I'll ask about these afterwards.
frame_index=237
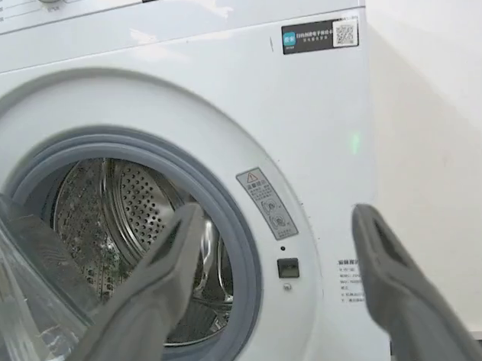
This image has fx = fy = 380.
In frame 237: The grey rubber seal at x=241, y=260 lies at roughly 405 mm from the camera.
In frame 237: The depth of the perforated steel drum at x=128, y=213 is 487 mm.
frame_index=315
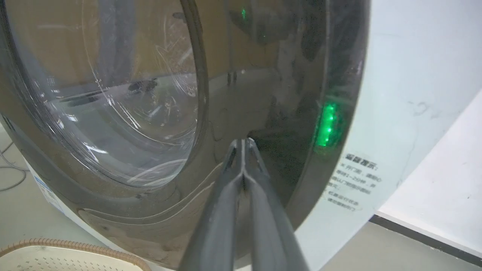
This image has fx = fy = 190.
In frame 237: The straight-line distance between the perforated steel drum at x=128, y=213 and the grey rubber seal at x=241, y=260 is 170 mm.
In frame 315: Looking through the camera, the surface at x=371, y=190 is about 129 mm away.
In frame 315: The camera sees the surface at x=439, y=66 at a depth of 89 mm.
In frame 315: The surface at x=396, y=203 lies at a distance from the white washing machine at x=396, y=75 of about 796 mm.
